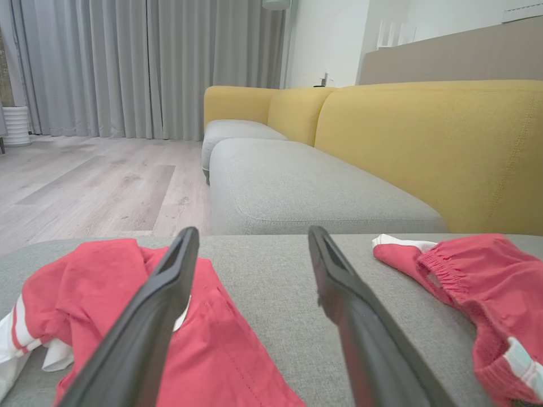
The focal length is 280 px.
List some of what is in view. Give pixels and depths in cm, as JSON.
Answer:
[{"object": "shirt", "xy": [89, 277], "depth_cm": 20.5}, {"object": "shorts", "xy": [501, 288], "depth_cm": 25.8}, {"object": "yellow backrest", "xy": [456, 147], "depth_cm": 75.9}]

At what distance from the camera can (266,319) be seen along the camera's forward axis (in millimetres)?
254

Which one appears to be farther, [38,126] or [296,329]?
[38,126]

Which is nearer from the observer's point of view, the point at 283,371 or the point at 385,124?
the point at 283,371

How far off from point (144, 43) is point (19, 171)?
2058mm

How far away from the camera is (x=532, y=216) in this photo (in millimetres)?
686

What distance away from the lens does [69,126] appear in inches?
122.43

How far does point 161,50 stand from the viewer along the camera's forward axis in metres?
3.11

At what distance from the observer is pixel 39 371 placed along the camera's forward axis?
0.18 metres

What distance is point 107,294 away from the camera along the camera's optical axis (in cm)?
20.1

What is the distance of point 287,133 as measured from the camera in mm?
2084

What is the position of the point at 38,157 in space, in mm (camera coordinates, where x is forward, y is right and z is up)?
(2123, -1913, 380)

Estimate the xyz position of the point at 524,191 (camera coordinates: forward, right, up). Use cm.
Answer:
(65.8, 58.5, 2.7)

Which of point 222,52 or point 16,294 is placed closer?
point 16,294

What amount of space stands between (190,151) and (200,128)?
0.83m

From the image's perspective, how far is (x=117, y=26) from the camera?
2.91 metres

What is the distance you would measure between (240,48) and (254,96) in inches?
39.45

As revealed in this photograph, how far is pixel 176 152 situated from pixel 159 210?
1.46 metres
